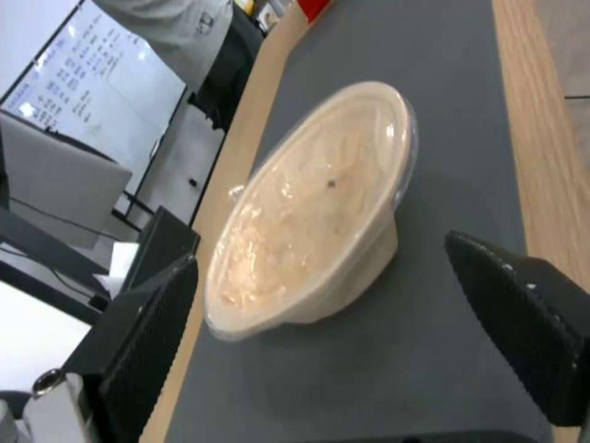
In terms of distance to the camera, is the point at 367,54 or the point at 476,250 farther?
the point at 367,54

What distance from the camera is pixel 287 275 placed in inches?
10.09

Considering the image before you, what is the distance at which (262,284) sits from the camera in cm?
26.1

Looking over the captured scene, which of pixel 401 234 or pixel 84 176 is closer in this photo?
pixel 401 234

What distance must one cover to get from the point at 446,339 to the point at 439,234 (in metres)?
0.06

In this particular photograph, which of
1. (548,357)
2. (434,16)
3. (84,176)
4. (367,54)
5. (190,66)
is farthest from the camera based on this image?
(84,176)

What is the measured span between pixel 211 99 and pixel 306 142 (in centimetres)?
111.7

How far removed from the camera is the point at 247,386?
0.29 m

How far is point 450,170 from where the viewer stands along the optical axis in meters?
0.22

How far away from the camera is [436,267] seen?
0.633 feet

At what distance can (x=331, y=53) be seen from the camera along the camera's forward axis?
1.569 ft

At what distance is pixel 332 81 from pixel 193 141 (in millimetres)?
2754

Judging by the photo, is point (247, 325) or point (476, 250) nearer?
point (476, 250)

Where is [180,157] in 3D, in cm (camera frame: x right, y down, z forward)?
(-109.2, -50.1, 282.1)

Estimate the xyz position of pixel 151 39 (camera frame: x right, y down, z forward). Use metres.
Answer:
(-0.550, -0.539, 1.119)

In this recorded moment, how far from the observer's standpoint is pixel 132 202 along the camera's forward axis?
225.1 centimetres

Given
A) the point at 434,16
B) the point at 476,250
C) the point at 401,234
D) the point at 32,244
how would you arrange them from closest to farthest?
the point at 476,250, the point at 401,234, the point at 434,16, the point at 32,244

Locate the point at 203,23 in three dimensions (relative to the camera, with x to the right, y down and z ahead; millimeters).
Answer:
(-344, -571, 1095)

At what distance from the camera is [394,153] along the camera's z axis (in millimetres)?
172

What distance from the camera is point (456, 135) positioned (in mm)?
225

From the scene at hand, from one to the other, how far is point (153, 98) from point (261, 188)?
267.2 centimetres

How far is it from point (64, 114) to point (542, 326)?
106.30 inches

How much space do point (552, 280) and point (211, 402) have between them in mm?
319
